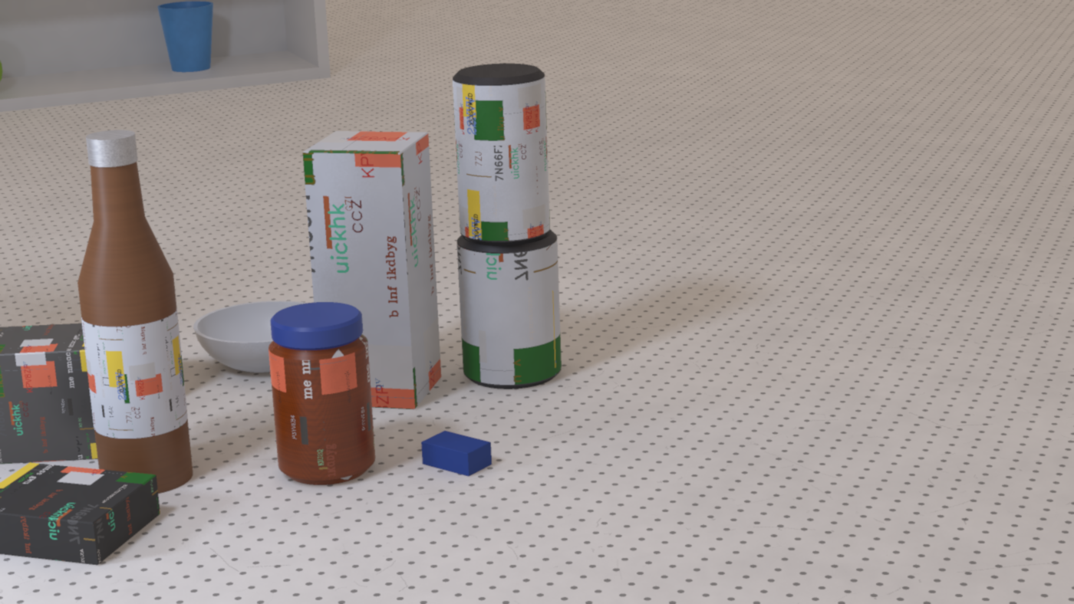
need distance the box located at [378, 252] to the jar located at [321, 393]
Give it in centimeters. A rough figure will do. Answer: 15 centimetres
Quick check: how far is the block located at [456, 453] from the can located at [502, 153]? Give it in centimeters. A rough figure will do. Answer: 23 centimetres
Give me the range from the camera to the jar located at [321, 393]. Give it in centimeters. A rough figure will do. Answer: 116 centimetres
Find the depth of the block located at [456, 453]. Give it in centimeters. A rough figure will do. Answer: 119 centimetres
